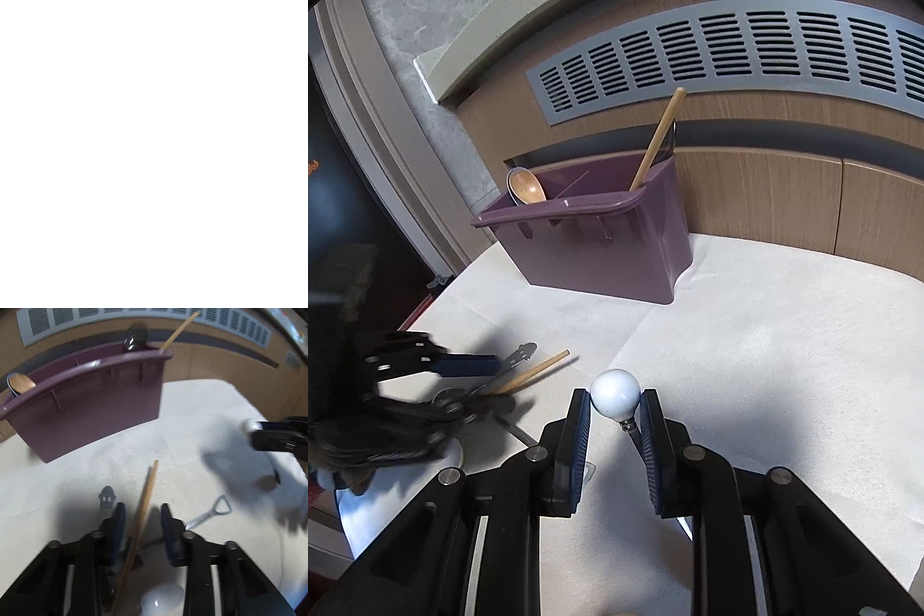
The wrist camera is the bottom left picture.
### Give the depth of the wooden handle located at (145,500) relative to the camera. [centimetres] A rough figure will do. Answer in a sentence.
Seen from the camera, the wooden handle located at (145,500) lies at a depth of 14 cm.

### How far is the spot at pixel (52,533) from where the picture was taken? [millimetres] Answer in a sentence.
The spot at pixel (52,533) has a depth from the camera of 114 mm.

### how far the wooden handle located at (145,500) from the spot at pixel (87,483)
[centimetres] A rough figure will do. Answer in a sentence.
A string stretched from the wooden handle located at (145,500) to the spot at pixel (87,483) would measure 7 cm.

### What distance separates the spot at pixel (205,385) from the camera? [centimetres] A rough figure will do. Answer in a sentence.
The z-distance from the camera to the spot at pixel (205,385) is 29 cm.

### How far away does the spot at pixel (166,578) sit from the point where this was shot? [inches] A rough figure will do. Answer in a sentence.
Relative to the camera, the spot at pixel (166,578) sits at a depth of 4 in.

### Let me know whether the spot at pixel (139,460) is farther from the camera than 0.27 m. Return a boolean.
false

